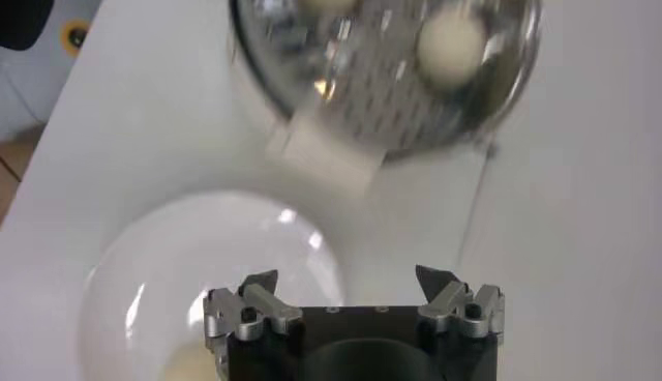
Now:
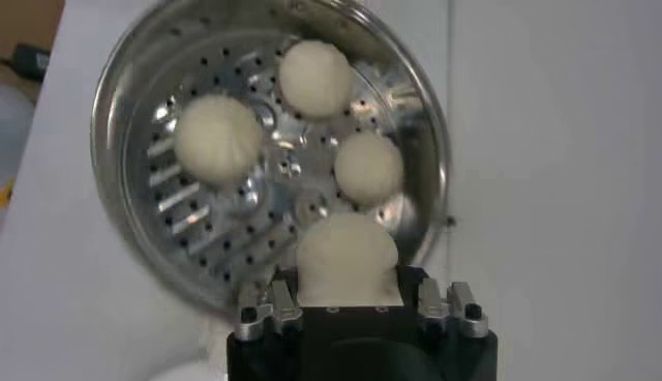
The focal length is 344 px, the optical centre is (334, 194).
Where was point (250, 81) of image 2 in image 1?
out of view
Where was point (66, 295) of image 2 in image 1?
[139, 107]
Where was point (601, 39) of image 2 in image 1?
out of view
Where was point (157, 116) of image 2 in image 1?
out of view
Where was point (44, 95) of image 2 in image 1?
out of view
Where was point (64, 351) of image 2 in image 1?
[128, 155]
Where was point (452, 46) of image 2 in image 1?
out of view
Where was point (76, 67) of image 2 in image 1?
out of view
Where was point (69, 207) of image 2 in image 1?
[158, 28]
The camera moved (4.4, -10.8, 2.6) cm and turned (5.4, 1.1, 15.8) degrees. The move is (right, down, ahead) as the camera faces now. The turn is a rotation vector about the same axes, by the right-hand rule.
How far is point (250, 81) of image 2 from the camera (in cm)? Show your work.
Same point in image 1: out of view, so can't triangulate
Estimated depth ~ 33.9 cm
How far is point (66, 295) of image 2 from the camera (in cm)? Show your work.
Same point in image 1: (139, 107)
Lens distortion: small
With the camera's turn undone = (139, 107) rotated by (-5.4, -1.1, -15.8) degrees = (121, 196)
Shift in y = 196 - 295 = -99 px
Pixels from centre = 196 - 194 = 2 px
Depth = (focal length * move down - pixels from centre * move ahead) / shift = (344 * (-10.8) - 2 * 2.6) / (-99) = (-3715.2 - 5.2) / (-99) = -3720.4 / (-99) = 37.6 cm
